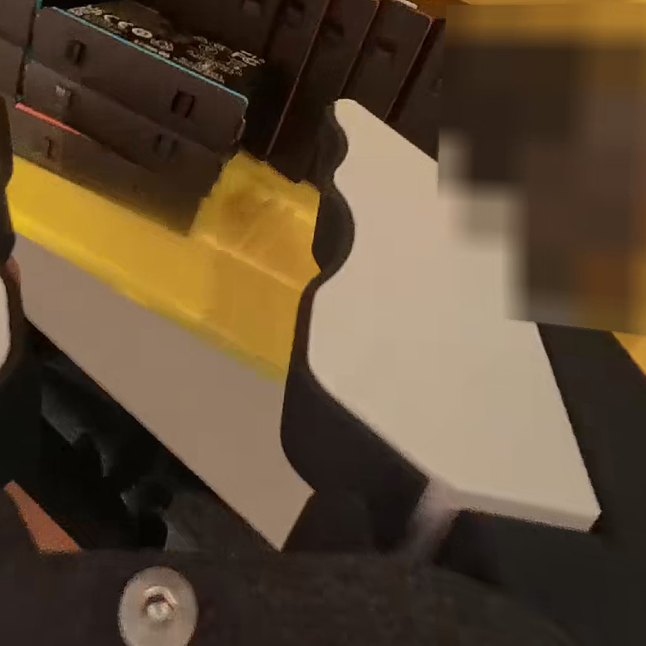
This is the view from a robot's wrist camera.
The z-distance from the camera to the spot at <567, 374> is 0.08 m.
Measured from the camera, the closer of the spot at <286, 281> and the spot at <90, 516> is the spot at <286, 281>.
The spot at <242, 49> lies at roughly 0.17 m from the camera.
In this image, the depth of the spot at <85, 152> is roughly 0.16 m.
